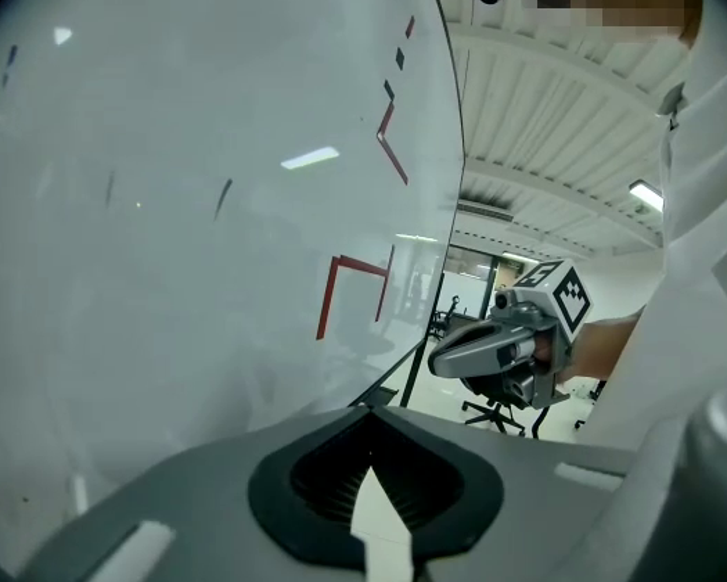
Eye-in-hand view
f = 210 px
the spot at <345, 117> range from camera	0.151 metres
the spot at <521, 237> depth value	3.410 metres
farther one between the spot at <427, 197> and the spot at <184, 273>	The spot at <427, 197>
lens-to-spot at <208, 428> distance	0.101 metres
lens-to-spot at <486, 327> distance	0.222 metres
depth of the spot at <197, 223>	0.084 metres
